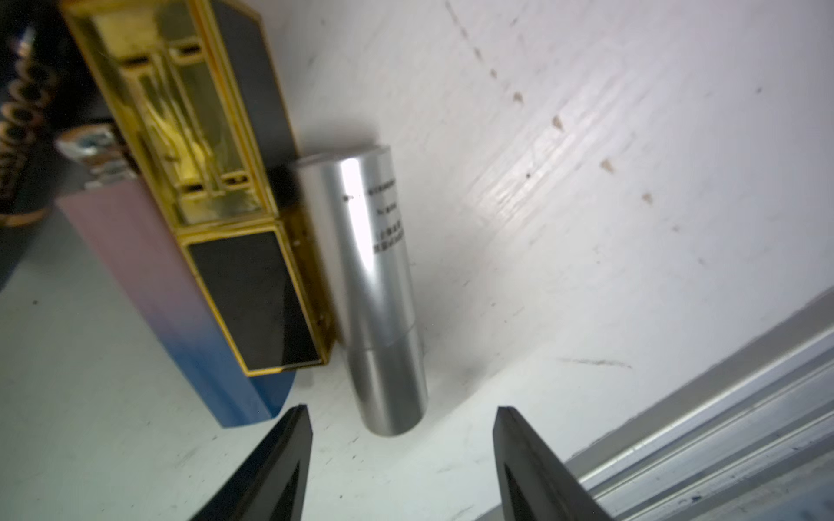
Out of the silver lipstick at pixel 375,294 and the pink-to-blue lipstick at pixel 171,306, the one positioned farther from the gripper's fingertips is the pink-to-blue lipstick.
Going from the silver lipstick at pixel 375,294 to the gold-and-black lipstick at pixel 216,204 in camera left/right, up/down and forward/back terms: 1.2 inches to the left, 0.7 inches up and 0.3 inches back.
